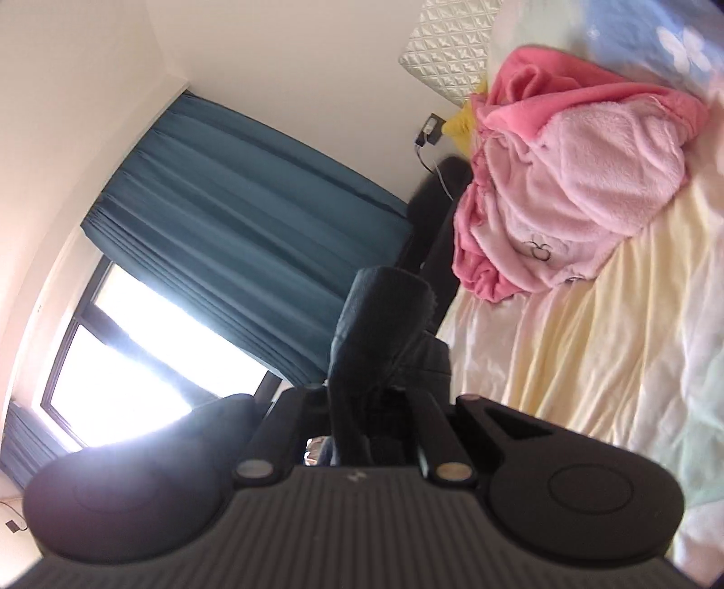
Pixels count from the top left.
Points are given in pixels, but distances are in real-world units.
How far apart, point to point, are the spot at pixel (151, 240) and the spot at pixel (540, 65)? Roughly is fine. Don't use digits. One hundred eighty-nine centimetres
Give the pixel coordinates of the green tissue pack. No green tissue pack visible
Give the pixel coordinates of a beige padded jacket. Not found
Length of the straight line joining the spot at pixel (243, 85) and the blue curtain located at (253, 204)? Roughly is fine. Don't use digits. Sixty-nine centimetres
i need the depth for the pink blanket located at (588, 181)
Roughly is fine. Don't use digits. Thirty-one centimetres
